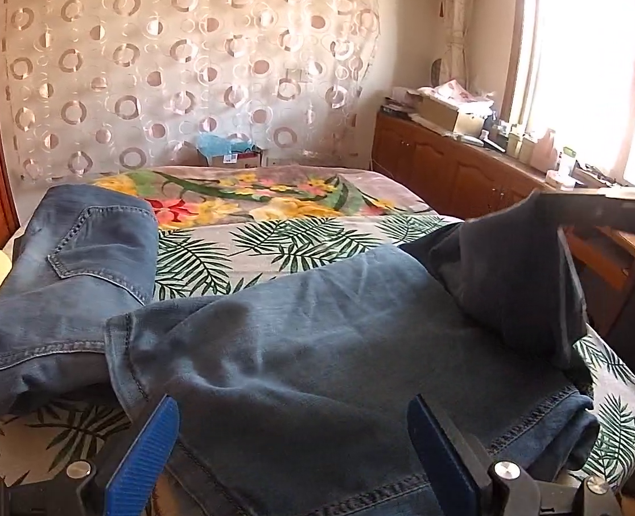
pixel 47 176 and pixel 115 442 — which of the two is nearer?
pixel 115 442

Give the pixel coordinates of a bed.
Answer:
[301,246]

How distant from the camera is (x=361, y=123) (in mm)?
2153

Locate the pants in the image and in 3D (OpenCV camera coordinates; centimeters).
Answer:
(330, 383), at (0.8, 7.0, 19.0)

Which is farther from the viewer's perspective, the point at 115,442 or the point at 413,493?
the point at 413,493

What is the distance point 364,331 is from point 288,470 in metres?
0.111

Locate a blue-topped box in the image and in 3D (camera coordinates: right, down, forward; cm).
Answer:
[227, 152], at (-46.4, -57.2, 178.1)

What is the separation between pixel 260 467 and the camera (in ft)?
0.481

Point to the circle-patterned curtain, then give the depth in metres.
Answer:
(188, 58), 1.595 metres

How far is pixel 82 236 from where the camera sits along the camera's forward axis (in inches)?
11.37

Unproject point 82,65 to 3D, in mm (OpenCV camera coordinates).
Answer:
(-1186, -1082, 1348)

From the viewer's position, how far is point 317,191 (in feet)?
4.312

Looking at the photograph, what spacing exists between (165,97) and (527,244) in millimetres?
1941

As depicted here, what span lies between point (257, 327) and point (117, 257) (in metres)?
0.152

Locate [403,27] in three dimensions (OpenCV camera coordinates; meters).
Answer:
(0.577, -1.525, 1.894)

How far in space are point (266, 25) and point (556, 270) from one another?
2009 millimetres

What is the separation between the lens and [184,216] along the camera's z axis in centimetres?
102.3

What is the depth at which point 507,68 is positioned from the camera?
158.4cm

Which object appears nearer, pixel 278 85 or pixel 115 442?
pixel 115 442

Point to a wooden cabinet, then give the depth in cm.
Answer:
(461, 172), 164.3 cm

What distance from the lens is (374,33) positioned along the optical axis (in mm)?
1862

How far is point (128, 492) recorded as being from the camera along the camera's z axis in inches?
2.35
